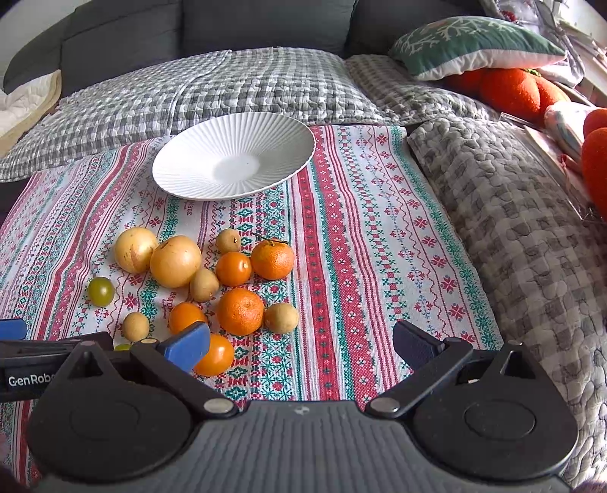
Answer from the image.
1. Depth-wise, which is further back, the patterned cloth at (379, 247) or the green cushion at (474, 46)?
The green cushion.
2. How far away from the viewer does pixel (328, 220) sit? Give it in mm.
293 millimetres.
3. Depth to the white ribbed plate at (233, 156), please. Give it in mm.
376 millimetres.
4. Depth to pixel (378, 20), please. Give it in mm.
620 millimetres.
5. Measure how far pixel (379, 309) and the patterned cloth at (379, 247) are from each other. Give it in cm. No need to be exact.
7 centimetres.
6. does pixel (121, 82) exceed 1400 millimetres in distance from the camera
Nope.
